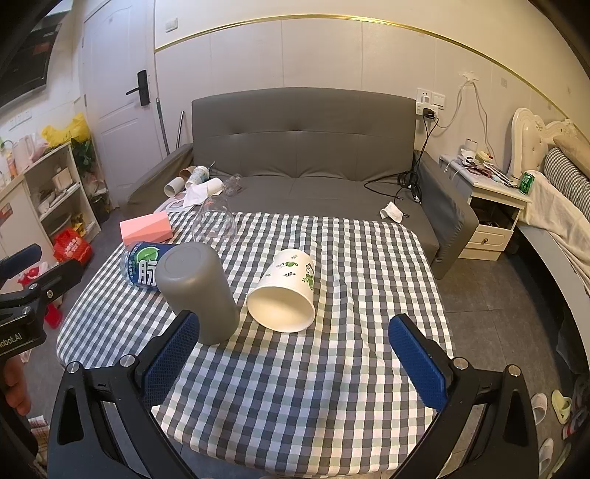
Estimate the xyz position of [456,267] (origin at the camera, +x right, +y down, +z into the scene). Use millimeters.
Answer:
(872, 107, 1001)

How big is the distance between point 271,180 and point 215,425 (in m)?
1.01

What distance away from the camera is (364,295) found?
285 millimetres

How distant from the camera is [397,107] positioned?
2.768 ft

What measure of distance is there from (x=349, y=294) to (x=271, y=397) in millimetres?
156

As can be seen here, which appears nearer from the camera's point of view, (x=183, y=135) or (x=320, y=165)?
(x=320, y=165)

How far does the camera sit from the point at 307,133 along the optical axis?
3.213 feet

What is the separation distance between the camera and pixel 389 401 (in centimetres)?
17.5

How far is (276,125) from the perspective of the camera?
3.217 ft

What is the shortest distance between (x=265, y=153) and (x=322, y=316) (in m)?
0.97

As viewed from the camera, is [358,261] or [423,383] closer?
[423,383]

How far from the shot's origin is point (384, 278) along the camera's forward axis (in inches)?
12.07

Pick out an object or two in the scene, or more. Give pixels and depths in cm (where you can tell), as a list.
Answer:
- grey cup (197, 290): 18.2 cm
- blue cut bottle (142, 265): 25.1 cm
- grey sofa (302, 147): 101.1 cm
- checked tablecloth (332, 368): 21.0 cm
- clear glass (215, 223)
- bedside table (490, 206)

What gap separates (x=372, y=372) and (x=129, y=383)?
222mm

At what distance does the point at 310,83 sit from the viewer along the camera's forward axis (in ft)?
3.02

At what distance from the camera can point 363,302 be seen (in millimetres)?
277

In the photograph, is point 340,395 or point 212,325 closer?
point 340,395

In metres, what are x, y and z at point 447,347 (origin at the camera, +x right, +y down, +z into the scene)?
(0.186, 0.121, 0.211)
